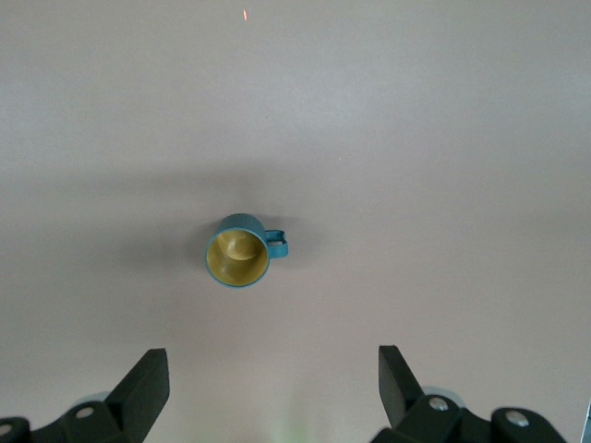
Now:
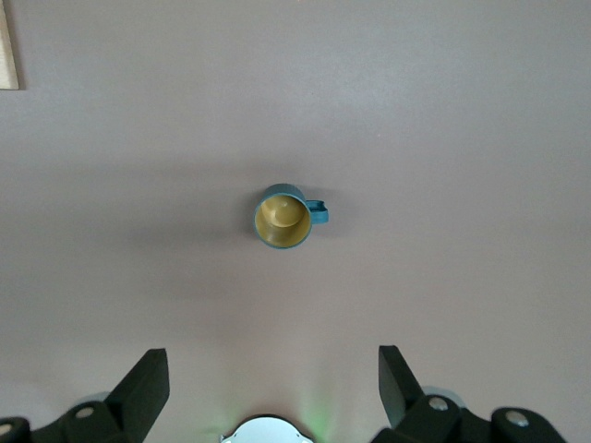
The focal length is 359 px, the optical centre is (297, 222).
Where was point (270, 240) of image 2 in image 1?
[225, 277]
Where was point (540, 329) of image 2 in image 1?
[517, 352]
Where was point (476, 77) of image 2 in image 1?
[438, 97]
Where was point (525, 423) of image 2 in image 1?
on the gripper
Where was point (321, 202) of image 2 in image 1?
[282, 232]
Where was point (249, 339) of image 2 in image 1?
[212, 381]
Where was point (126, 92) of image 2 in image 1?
[59, 120]
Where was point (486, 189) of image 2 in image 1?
[454, 211]
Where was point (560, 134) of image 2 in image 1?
[525, 152]
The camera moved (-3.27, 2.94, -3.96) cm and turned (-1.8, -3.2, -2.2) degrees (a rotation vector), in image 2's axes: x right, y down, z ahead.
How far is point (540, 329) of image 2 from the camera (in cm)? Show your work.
Same point in image 1: (517, 352)
Lens distortion: small
With the camera's turn undone = (517, 352) rotated by (1.8, 3.2, 2.2) degrees = (538, 353)
Disparity in y = 353 - 329 = 24 px
Pixels from centre = 353 - 222 = 131 px
Depth = (focal length × move down - pixels from centre × move ahead) / disparity = (359 × 2.94 - 131 × (-3.96)) / 24 = (1055.46 - (-518.76)) / 24 = 1574.22 / 24 = 65.6 cm
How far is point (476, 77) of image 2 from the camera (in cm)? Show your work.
Same point in image 1: (438, 97)
Lens distortion: small
With the camera's turn undone = (438, 97) rotated by (1.8, 3.2, 2.2) degrees = (469, 87)
Disparity in y = 87 - 77 = 10 px
Pixels from centre = 87 - 222 = -135 px
Depth = (focal length × move down - pixels from centre × move ahead) / disparity = (359 × 2.94 - (-135) × (-3.96)) / 10 = (1055.46 - 534.6) / 10 = 520.86 / 10 = 52.1 cm
